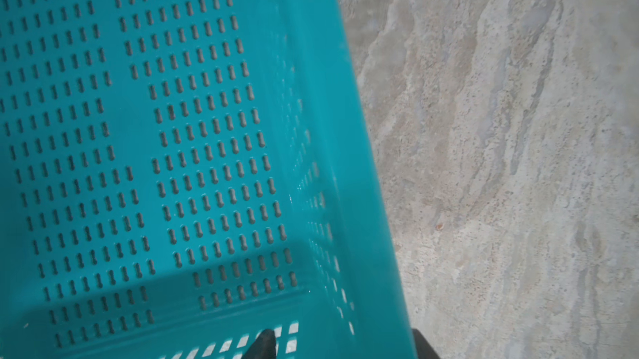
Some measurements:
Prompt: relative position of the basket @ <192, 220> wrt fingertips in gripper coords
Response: That's 10.1 centimeters to the left, 0.1 centimeters up and 8.0 centimeters forward.

